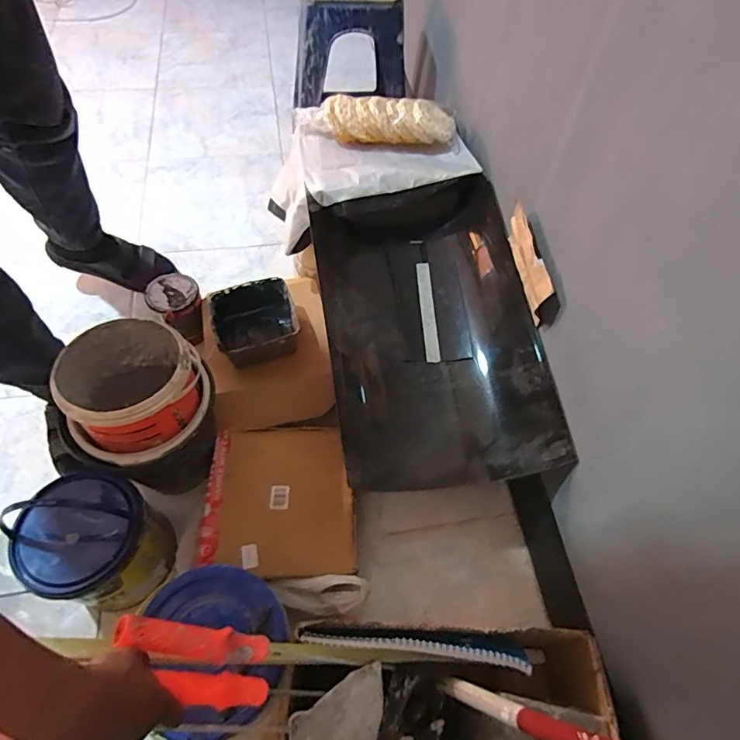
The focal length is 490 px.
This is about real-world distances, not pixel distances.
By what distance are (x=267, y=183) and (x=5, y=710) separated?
1331 millimetres

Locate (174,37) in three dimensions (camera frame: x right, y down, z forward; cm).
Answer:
(-73.2, -124.1, 182.0)

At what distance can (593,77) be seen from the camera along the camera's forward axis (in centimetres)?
58.8

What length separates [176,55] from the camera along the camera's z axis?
5.739ft

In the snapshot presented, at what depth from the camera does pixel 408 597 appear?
872 mm

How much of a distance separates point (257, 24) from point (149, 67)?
19.68 inches

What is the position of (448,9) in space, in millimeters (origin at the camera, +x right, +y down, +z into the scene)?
(177, -812, 1098)

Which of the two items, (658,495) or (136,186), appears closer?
(658,495)

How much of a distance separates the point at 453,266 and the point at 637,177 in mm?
394

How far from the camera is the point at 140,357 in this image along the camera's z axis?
839mm

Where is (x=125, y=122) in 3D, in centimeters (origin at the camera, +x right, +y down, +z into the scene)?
(-77.7, -78.4, 154.7)

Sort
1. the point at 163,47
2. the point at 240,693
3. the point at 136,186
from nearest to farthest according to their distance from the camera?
the point at 240,693
the point at 136,186
the point at 163,47

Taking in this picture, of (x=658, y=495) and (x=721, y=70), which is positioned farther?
(x=658, y=495)

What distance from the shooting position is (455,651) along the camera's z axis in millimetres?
624

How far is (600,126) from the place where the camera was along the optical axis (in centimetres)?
57.8

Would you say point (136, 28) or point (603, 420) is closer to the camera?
point (603, 420)

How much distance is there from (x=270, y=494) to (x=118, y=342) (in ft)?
1.18

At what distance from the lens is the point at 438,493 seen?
3.075 feet

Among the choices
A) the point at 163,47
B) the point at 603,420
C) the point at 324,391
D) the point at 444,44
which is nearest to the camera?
the point at 603,420

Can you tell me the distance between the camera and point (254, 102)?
162.9 centimetres

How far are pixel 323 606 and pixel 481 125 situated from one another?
939 mm

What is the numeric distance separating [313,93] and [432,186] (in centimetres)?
48.0

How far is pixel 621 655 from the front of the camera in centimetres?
64.2
